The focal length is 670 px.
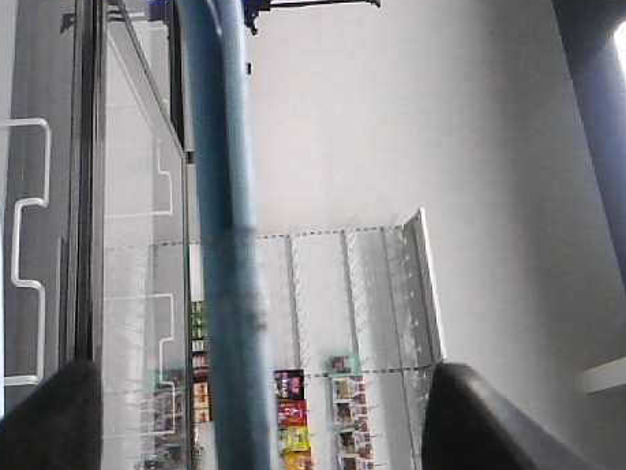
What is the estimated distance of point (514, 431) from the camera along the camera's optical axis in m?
0.097

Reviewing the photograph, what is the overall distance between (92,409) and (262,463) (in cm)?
3.2

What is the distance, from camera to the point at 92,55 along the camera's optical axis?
101.3 centimetres

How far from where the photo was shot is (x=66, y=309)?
82.9 centimetres

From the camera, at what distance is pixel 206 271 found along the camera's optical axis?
0.099 meters

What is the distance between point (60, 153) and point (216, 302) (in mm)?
858

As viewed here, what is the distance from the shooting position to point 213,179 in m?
0.103

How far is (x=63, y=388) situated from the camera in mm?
104

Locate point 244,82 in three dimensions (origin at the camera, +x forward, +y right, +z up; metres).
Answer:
(0.109, -0.011, 0.025)

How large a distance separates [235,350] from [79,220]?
2.829ft

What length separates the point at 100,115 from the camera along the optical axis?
101.5cm

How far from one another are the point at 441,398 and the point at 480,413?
0.021 metres

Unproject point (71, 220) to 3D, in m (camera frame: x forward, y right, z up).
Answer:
(0.883, -0.321, 0.019)

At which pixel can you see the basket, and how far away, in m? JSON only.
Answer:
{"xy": [218, 213], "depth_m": 0.100}

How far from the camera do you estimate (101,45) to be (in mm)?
1073

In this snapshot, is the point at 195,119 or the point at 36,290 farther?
the point at 36,290

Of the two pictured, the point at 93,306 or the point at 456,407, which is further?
the point at 93,306
